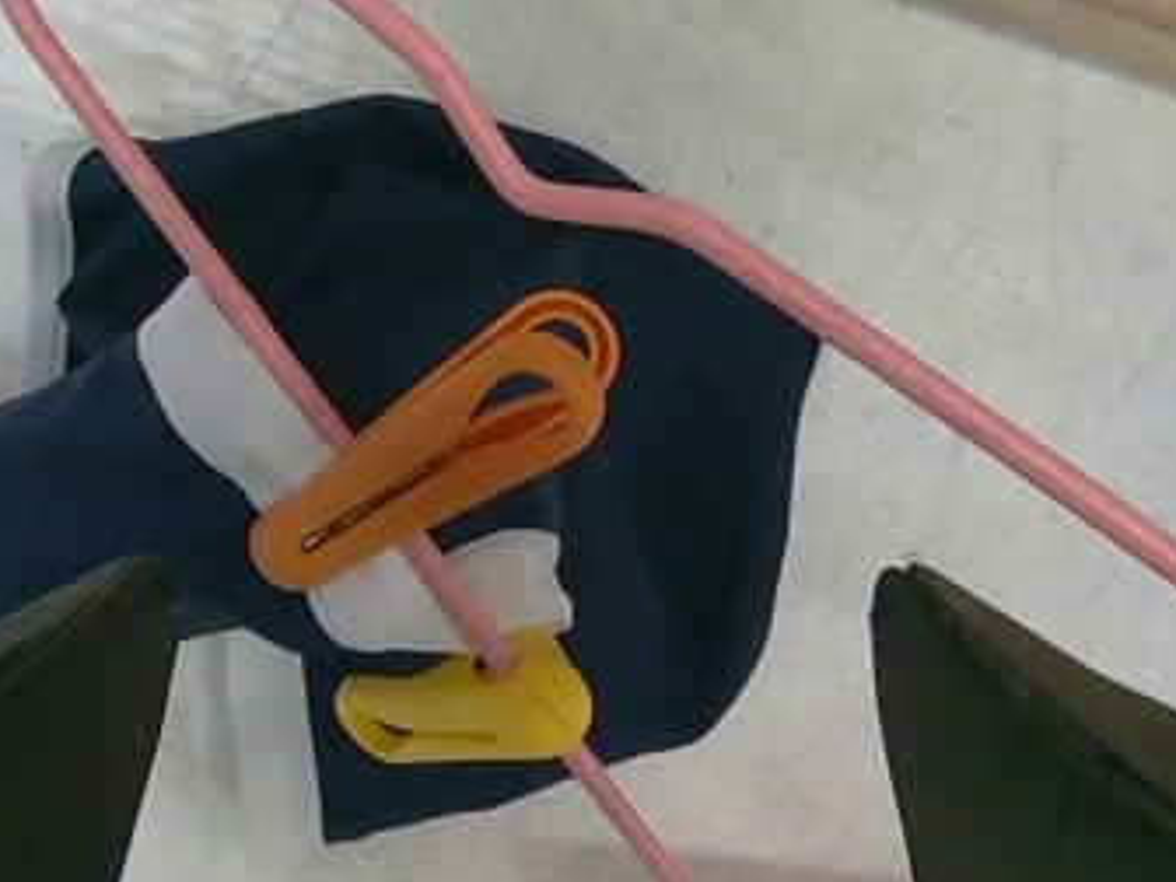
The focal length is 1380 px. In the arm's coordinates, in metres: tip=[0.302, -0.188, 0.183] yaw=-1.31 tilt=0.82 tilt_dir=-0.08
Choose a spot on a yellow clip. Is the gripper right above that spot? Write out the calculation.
Yellow clip: pixel (460, 712)
Spot straight below the gripper: (446, 525)
Gap right in the image ≈ 0.008 m
Gap up in the image ≈ -0.033 m
Image right, in the arm's axes = (cos(yaw), sin(yaw)) = (cos(-1.31), sin(-1.31)) = (0.258, -0.966)
Image up, in the arm's axes = (-sin(yaw), cos(yaw)) = (0.966, 0.258)
Move = gap right × image right + gap up × image up = 0.008 × (0.258, -0.966) + (-0.033) × (0.966, 0.258) = (-0.030, -0.016) m
New position = tip + move = (0.302, -0.188) + (-0.030, -0.016) = (0.272, -0.204) m
Distance to move = √((-0.030)² + (-0.016)²) = 0.034 m
Lined up (within 0.02 m)? 0.034 ≥ 0.02, so no
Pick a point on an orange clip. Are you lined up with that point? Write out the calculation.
Orange clip: pixel (446, 449)
Spot straight below the gripper: (446, 525)
Gap right in the image ≈ 0.000 m
Gap up in the image ≈ 0.010 m
Image right, in the arm's axes = (cos(yaw), sin(yaw)) = (cos(-1.31), sin(-1.31)) = (0.258, -0.966)
Image up, in the arm's axes = (-sin(yaw), cos(yaw)) = (0.966, 0.258)
Move = gap right × image right + gap up × image up = 0.000 × (0.258, -0.966) + 0.010 × (0.966, 0.258) = (0.010, 0.003) m
New position = tip + move = (0.302, -0.188) + (0.010, 0.003) = (0.312, -0.185) m
Distance to move = √(0.010² + 0.003²) = 0.010 m
Lined up (within 0.02 m)? 0.010 < 0.02, so yes
